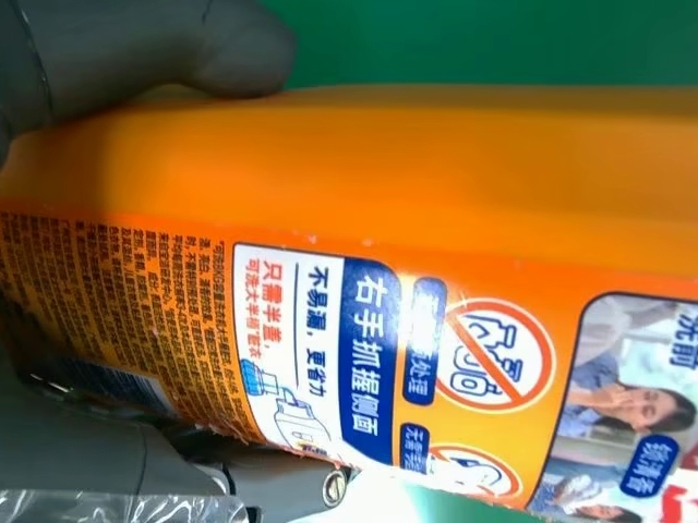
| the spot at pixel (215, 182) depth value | 8.7 cm. |
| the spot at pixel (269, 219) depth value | 8.5 cm. |
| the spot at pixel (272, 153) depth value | 8.6 cm. |
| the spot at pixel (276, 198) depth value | 8.5 cm. |
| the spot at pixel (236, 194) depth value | 8.7 cm. |
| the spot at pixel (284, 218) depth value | 8.5 cm. |
